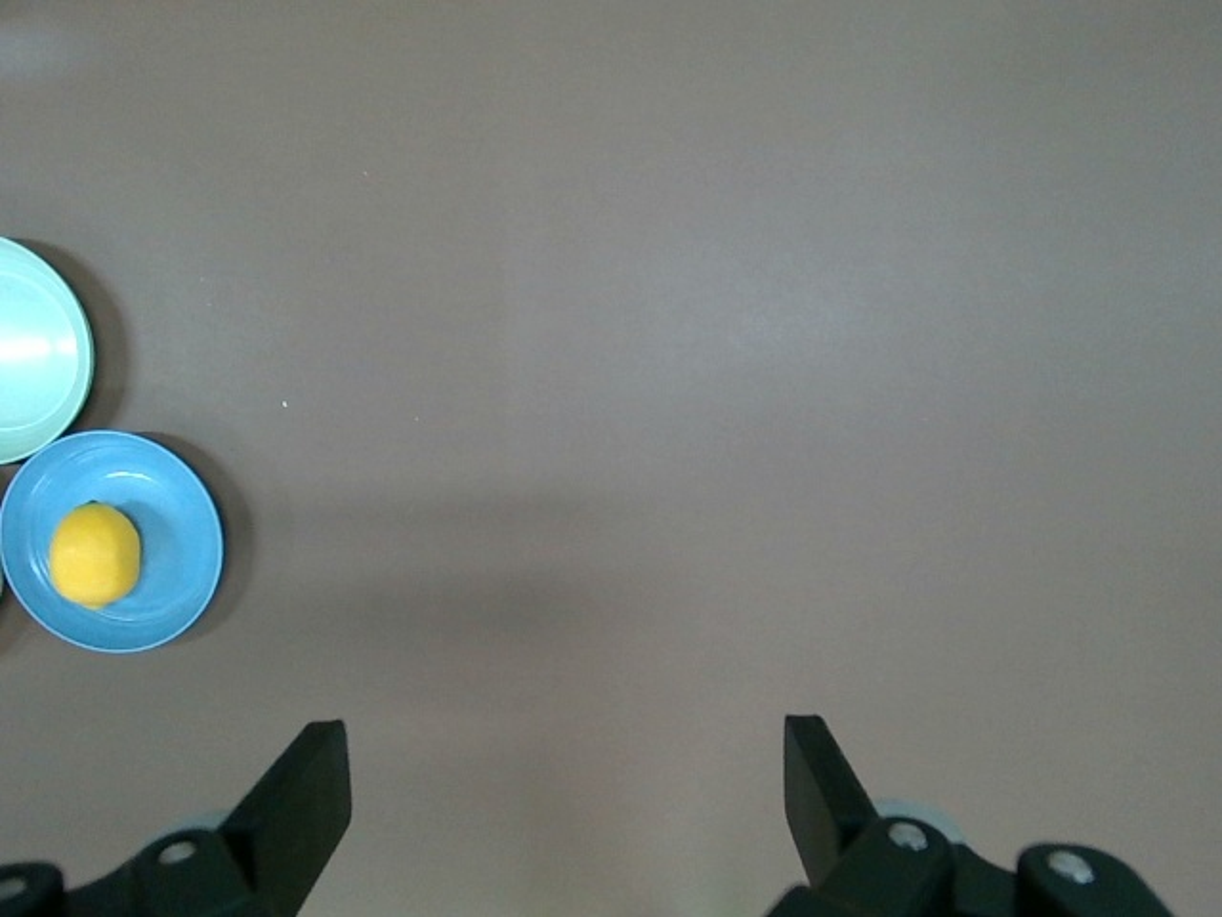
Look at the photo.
### Give the horizontal direction the lemon has to move in to be centred in the image. Format: JSON
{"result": "right"}

### Which lateral direction should the blue plate at <128, 472> be displaced in so that it is horizontally centred in the frame, the camera remaining stationary? Format: JSON
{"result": "right"}

